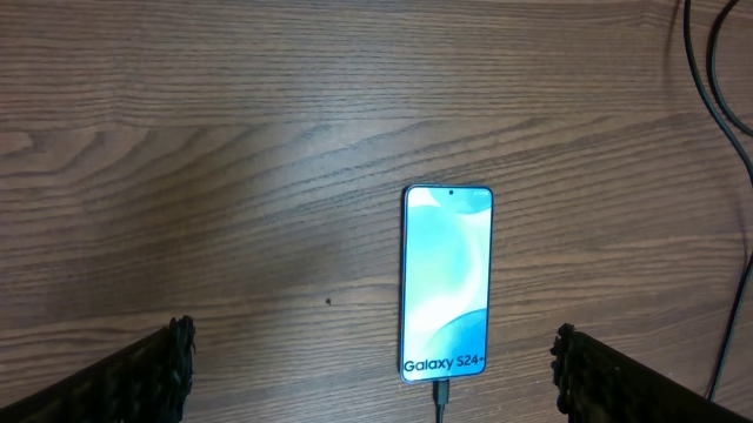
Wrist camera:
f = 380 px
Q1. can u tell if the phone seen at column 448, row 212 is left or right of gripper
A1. Right.

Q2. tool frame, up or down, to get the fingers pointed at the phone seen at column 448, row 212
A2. Down.

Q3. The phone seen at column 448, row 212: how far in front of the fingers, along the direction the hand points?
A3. Approx. 201 mm.

